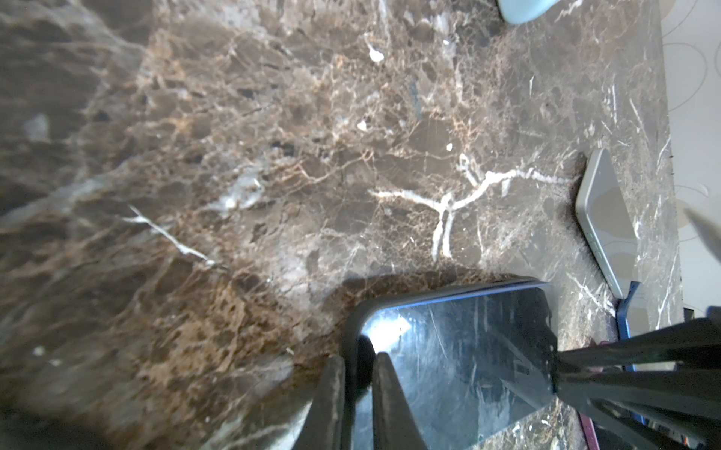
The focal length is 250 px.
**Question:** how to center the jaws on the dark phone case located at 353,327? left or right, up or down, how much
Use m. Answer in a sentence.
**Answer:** It needs 0.000 m left and 0.015 m up.

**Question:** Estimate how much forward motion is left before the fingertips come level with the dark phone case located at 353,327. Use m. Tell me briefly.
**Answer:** 0.006 m or so.

